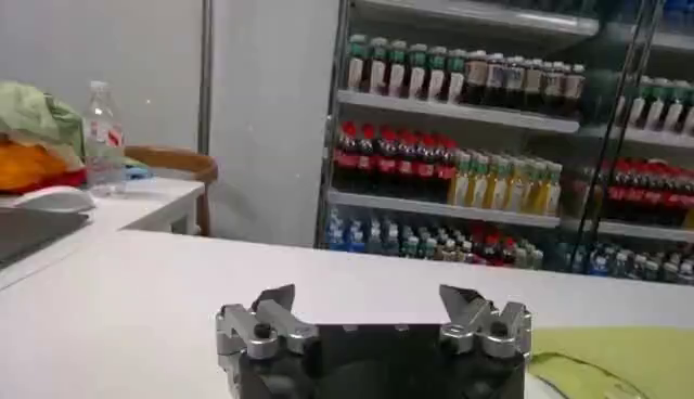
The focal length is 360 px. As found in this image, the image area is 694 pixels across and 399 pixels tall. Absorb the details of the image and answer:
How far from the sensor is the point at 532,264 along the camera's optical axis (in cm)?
140.0

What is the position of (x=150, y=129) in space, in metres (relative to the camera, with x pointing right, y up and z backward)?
(-1.009, 0.379, -1.813)

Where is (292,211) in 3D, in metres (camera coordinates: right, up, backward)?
(-0.297, -0.043, -1.903)

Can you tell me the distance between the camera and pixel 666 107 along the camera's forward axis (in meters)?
1.327

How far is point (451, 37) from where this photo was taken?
1.511 metres

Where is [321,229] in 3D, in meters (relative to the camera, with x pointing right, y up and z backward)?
(-0.092, -0.088, -1.237)

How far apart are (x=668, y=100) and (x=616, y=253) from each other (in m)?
0.611

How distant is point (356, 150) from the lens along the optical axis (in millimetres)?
1295

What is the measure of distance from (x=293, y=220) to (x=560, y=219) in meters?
1.235

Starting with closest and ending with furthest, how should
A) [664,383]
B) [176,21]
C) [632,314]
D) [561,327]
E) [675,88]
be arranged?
1. [664,383]
2. [561,327]
3. [632,314]
4. [675,88]
5. [176,21]

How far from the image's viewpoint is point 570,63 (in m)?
1.390

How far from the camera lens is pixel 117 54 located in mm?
1733

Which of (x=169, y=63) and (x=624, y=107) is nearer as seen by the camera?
(x=624, y=107)

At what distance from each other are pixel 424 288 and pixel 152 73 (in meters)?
1.817

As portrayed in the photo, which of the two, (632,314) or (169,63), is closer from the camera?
(632,314)

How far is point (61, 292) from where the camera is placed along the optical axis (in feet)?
1.268

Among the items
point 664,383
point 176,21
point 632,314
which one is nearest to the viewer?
point 664,383

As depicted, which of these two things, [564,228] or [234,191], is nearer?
[564,228]

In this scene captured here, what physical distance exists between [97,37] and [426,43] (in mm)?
1566

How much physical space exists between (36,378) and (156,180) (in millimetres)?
710

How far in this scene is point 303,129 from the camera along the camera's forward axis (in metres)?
1.798

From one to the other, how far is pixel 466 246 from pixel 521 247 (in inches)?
11.21

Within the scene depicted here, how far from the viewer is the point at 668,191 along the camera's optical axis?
1.376 meters
